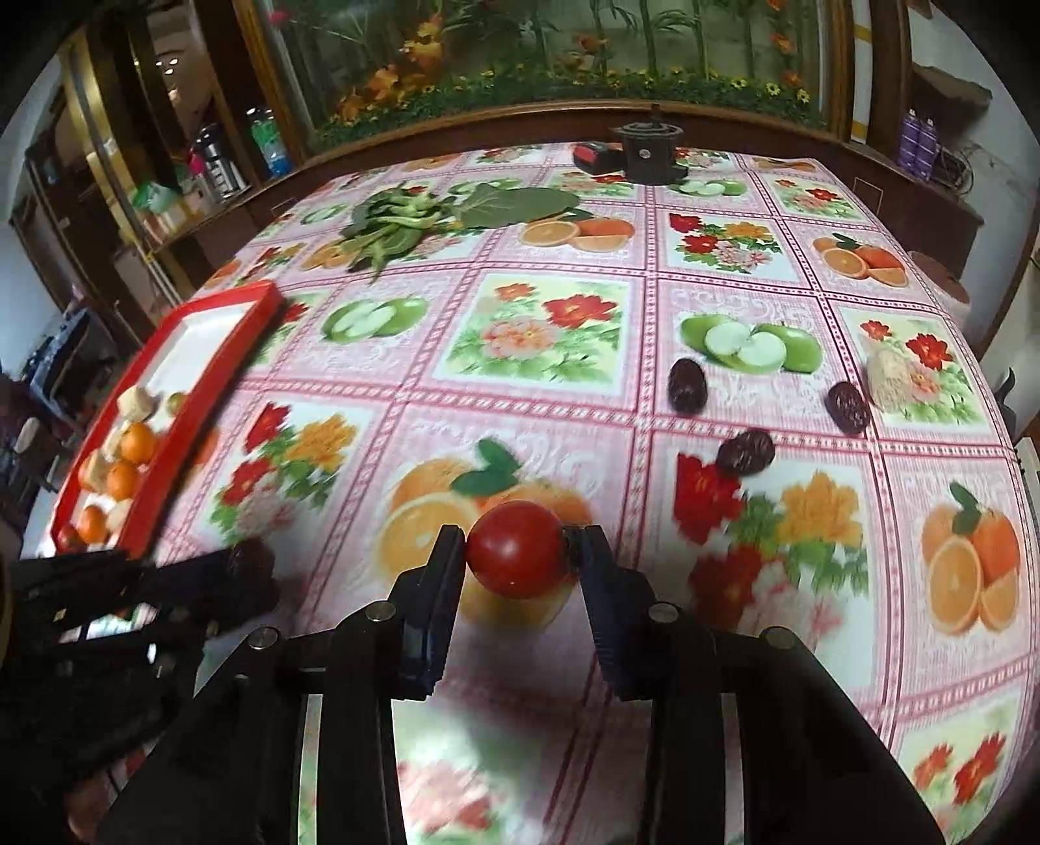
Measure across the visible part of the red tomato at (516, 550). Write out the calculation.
Physical size ~ 3.1 cm
Edges: (505, 501), (528, 601)
Size in pixels = sqrt((528 - 505)**2 + (601 - 501)**2) = 103 px
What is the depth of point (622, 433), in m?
0.17
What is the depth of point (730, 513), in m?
0.14
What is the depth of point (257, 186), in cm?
107.1
